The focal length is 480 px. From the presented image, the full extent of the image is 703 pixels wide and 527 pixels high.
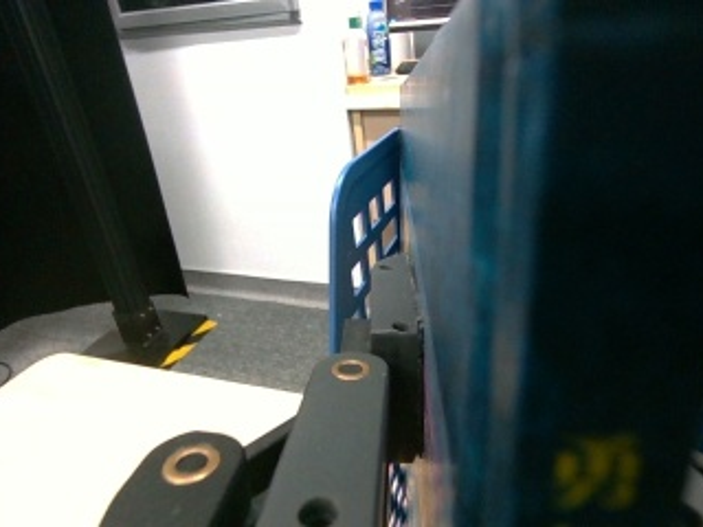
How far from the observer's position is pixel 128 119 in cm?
133.9

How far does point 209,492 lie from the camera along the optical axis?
0.193 feet

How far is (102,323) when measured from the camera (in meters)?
1.75

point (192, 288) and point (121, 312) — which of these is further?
point (192, 288)

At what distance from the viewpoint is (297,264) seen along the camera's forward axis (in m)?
1.71

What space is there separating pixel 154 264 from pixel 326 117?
2.326 ft

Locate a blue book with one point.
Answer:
(596, 253)

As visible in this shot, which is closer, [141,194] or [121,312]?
[141,194]

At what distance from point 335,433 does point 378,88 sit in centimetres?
135.6

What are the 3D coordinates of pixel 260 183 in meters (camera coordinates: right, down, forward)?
(-0.296, -0.265, 1.599)

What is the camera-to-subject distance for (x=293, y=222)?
163.2 centimetres

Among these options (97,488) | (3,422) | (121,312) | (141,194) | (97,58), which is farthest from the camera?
(121,312)

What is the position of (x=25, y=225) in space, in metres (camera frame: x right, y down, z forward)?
(-0.953, -0.113, 1.467)

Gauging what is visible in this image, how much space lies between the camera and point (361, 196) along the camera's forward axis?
179 millimetres

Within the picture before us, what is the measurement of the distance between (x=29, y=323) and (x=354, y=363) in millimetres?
2082

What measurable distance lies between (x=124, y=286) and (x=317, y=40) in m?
0.93

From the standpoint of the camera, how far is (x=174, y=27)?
143.9 centimetres

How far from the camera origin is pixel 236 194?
165.4 centimetres
